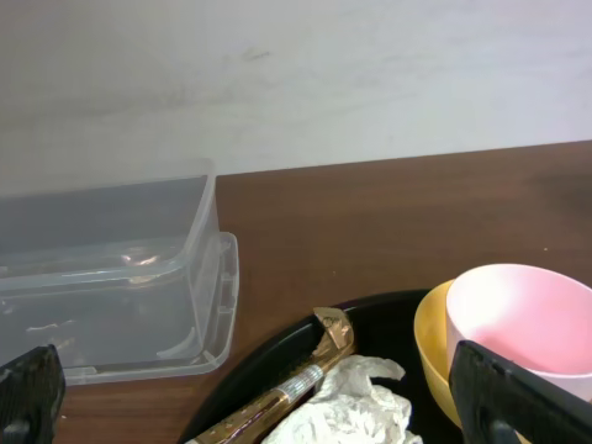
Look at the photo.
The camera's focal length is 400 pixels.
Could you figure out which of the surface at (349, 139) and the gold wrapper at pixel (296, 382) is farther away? The surface at (349, 139).
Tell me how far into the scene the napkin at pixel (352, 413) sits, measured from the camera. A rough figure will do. Approximately 23 centimeters.
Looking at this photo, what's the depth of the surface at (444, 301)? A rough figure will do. Approximately 28 centimeters.
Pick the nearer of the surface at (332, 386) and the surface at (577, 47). The surface at (332, 386).
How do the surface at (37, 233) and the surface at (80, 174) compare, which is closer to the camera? The surface at (37, 233).
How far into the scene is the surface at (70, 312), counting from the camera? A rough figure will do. Approximately 27 centimeters.
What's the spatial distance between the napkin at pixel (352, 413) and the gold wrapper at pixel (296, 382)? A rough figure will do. Approximately 4 centimeters.
